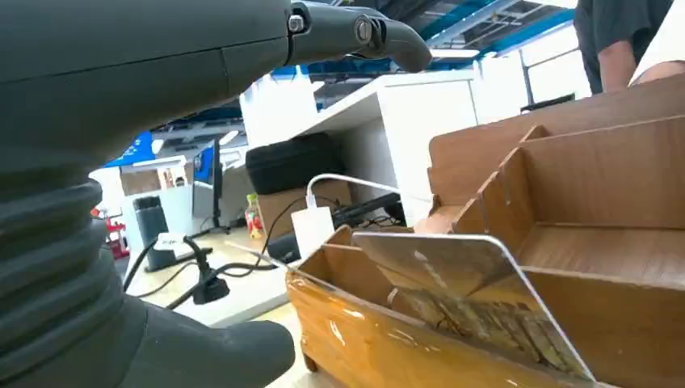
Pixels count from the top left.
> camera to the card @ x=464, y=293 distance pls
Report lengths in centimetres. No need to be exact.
9 centimetres.
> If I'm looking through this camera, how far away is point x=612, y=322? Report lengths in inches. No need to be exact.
4 inches.
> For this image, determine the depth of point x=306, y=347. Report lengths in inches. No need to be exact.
9 inches.
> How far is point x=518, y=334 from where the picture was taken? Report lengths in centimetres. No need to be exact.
8 centimetres.
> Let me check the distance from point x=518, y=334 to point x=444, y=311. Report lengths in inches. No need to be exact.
1 inch.
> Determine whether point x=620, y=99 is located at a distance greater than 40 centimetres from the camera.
Nope.
